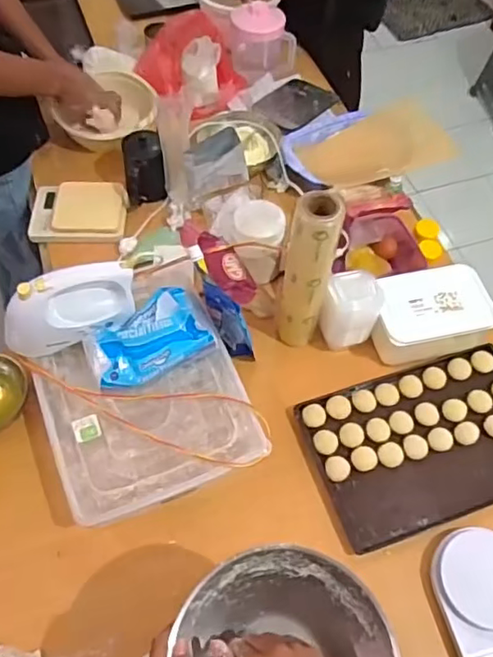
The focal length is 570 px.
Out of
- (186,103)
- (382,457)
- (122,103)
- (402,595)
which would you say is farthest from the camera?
(122,103)

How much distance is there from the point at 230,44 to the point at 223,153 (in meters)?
0.479

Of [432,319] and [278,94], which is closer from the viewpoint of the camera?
[432,319]

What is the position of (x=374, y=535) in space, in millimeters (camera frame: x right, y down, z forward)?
(182, 295, 814)

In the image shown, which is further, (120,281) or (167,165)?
(167,165)

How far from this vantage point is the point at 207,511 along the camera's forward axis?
840mm

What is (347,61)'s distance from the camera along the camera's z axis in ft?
4.851

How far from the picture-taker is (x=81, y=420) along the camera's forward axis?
0.818m

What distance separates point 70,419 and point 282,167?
0.638 meters

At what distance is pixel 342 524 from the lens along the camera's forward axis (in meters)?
0.814

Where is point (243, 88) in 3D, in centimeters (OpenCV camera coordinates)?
(-0.7, -54.0, 129.2)

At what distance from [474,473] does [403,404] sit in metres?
0.149

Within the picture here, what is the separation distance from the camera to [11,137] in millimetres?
1122

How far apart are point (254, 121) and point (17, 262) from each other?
59.6 cm

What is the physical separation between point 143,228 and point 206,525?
22.29 inches

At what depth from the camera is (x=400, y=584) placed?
774 millimetres

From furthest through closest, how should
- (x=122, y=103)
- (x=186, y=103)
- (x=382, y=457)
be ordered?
(x=122, y=103), (x=186, y=103), (x=382, y=457)

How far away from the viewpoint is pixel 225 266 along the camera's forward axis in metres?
0.880

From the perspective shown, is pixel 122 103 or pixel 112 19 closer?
pixel 122 103

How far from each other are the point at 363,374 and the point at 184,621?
1.668ft

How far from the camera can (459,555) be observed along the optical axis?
764 millimetres

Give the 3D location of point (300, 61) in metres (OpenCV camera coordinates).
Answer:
(0.134, -0.664, 1.424)

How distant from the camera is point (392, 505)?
860mm
